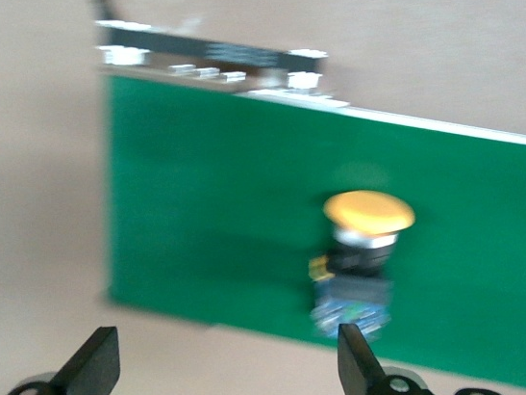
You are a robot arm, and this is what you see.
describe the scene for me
A green board or sheet lies on a pale beige surface, with a push button with a yellow cap on it. A dark and silvery metal piece runs along the board's upper left edge, and two black gripper fingers show at the bottom. The image is blurred by motion.
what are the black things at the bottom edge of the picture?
Gripper fingers
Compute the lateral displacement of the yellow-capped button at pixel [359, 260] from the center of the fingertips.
0.070m right
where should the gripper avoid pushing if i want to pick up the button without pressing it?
The top of its cap
